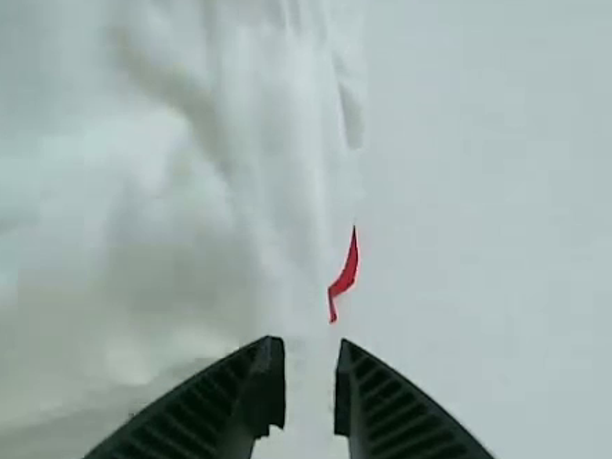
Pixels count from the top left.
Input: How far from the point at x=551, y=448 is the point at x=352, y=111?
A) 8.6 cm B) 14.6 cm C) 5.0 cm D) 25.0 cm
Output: B
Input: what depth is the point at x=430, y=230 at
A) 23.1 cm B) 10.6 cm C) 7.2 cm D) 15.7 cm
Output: A
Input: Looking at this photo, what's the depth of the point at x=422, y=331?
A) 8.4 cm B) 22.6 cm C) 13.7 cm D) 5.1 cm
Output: B
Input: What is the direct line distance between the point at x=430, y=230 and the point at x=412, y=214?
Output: 0.9 cm
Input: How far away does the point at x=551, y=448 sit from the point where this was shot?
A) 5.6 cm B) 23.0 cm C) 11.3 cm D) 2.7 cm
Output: B
